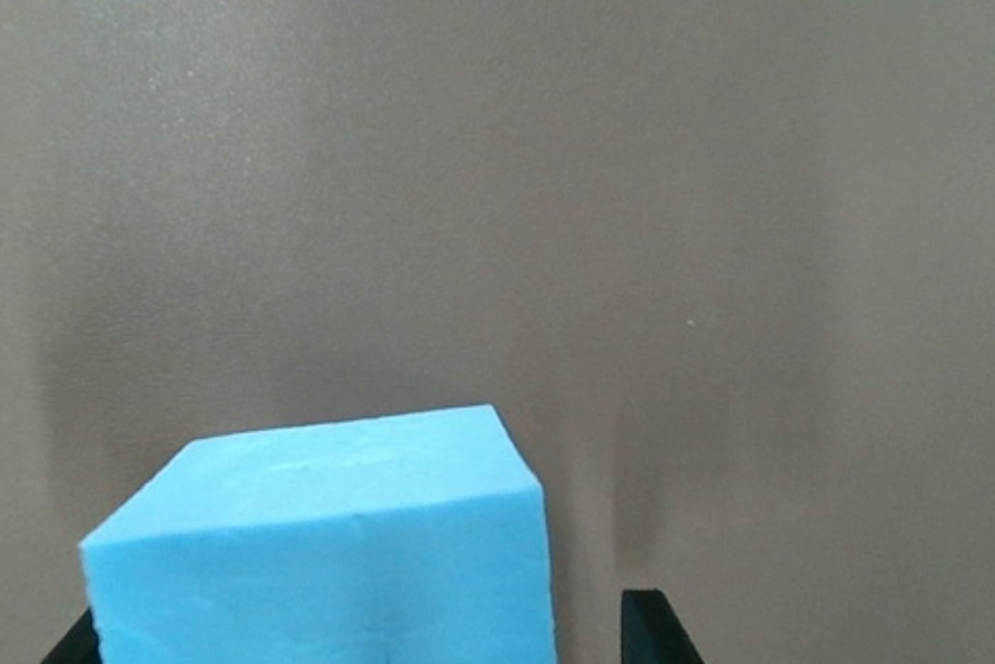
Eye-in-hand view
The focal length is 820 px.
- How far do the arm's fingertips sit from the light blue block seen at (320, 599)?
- 2.5 inches from the fingertips.
